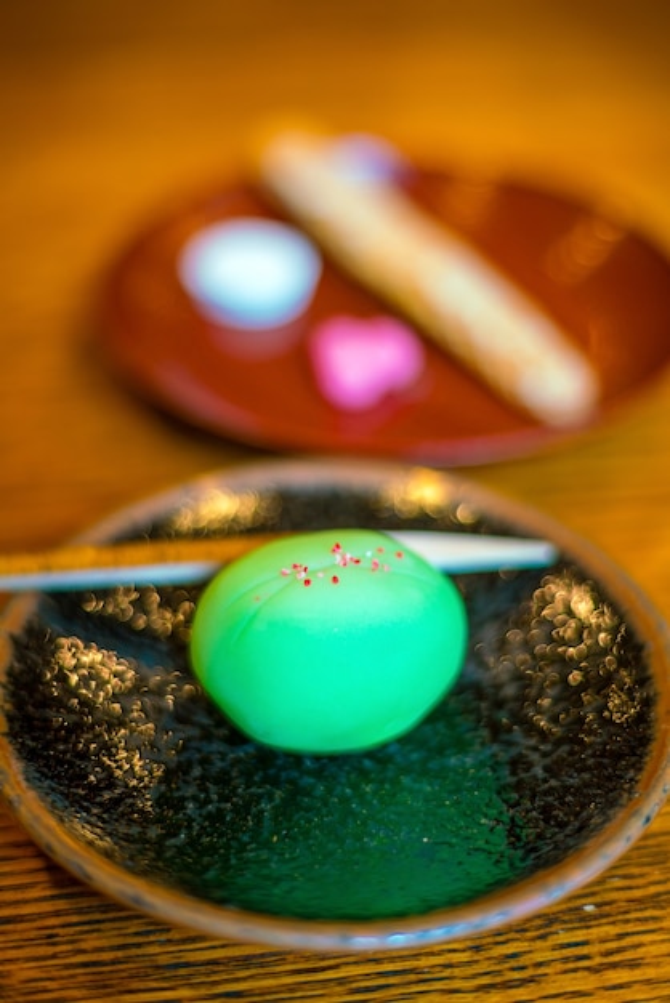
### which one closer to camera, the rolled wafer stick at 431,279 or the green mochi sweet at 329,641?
The green mochi sweet

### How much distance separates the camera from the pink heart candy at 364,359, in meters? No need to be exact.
0.32 m

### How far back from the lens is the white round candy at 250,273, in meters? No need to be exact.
0.34 m

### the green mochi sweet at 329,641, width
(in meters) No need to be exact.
0.04 m

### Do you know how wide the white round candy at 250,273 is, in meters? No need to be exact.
0.03 m

